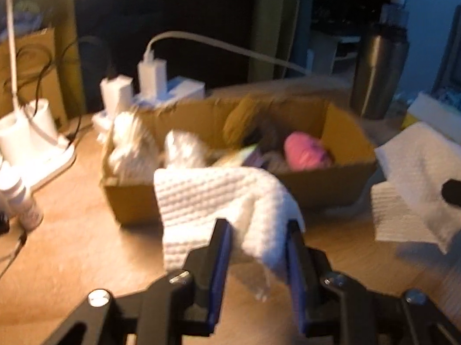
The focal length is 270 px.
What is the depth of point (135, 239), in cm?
22.8
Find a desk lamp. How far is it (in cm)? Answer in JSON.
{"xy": [27, 136], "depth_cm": 25.0}
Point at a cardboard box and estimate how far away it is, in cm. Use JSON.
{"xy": [337, 185], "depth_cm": 25.0}
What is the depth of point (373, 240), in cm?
24.9
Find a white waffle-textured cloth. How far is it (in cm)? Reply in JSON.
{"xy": [410, 203], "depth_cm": 17.1}
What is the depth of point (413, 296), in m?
0.06
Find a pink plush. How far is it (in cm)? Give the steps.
Position in the image: (303, 150)
Edges: (284, 152), (324, 148)
Span in pixels = √((324 - 284)² + (152 - 148)²) = 40 px
True span ≈ 4.7 cm
Depth = focal length × true span / span in pixels = 270 × 4.7 / 40 = 31.7 cm
